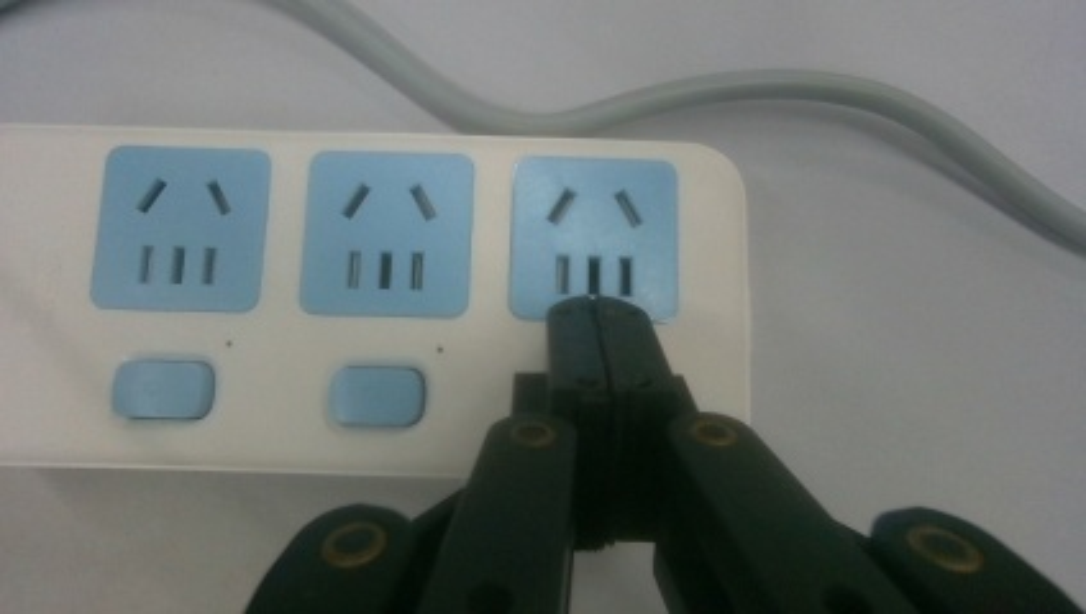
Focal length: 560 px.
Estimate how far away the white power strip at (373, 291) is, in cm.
11.5
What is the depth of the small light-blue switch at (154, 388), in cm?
10.6
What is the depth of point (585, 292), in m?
0.115
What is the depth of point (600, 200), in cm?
11.7
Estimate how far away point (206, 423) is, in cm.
10.9
